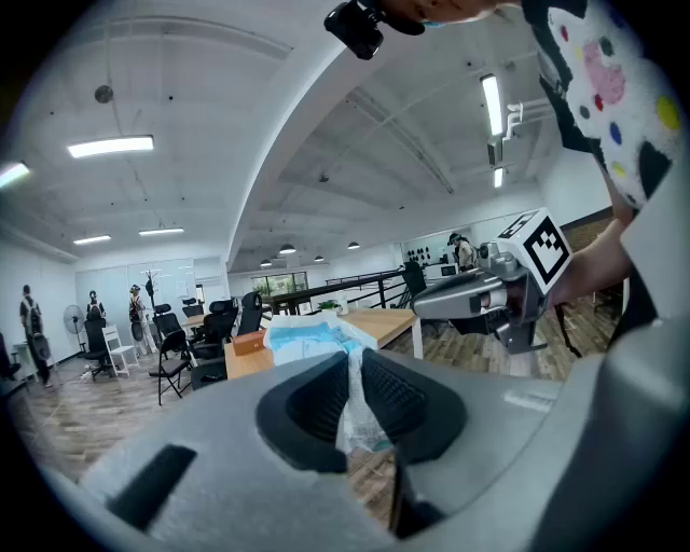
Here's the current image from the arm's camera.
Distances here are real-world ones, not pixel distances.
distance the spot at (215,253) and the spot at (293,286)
The distance separating the spot at (215,253) and the spot at (293,286) is roughly 293.4cm.
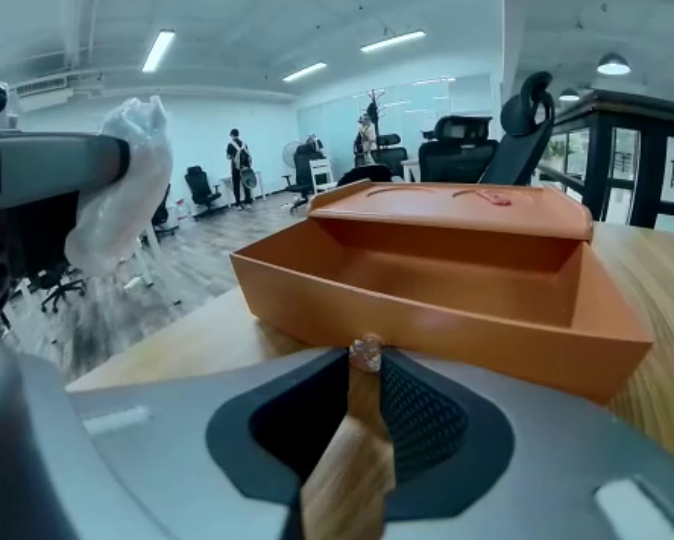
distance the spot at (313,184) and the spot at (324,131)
The distance separating the spot at (313,184) and the spot at (324,131) is roughly 244.0cm.
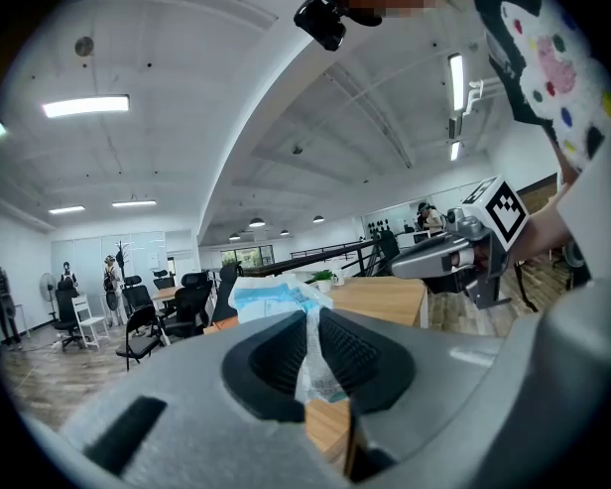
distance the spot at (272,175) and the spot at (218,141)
The distance separating the spot at (272,175) and the spot at (218,141) is roughly 205.6cm.
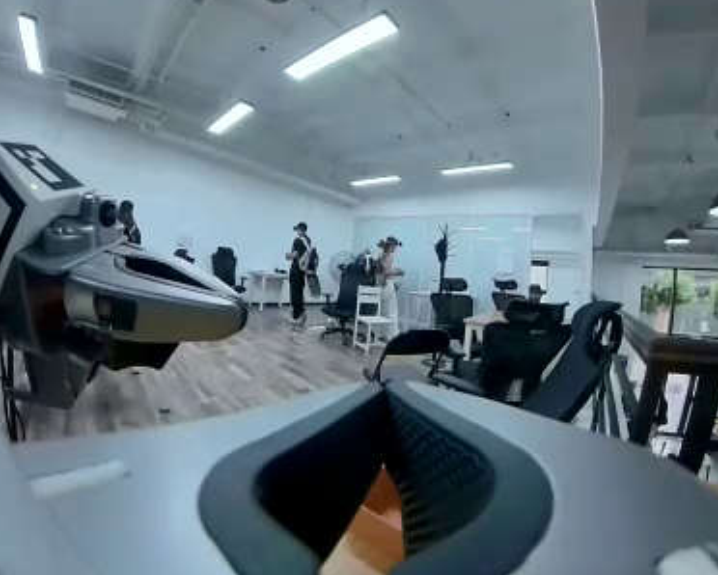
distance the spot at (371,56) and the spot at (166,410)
The distance separating the spot at (371,56) and the spot at (166,410) is roughly 413.8cm.
